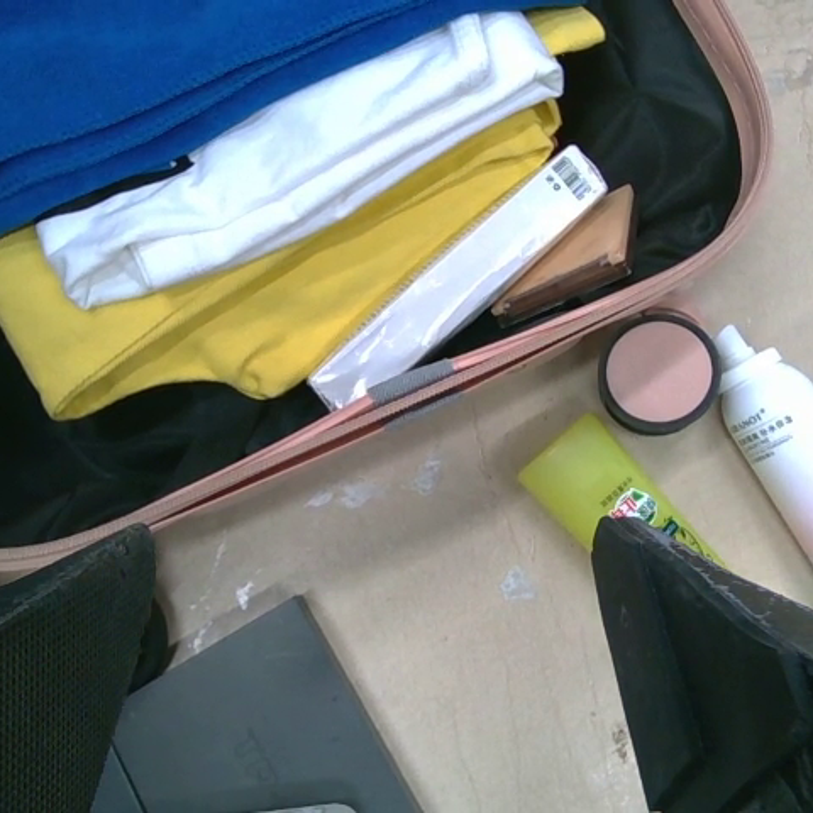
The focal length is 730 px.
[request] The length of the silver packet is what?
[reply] 0.162 metres.
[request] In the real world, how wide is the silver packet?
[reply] 0.030 metres.
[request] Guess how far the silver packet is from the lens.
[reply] 0.328 metres.
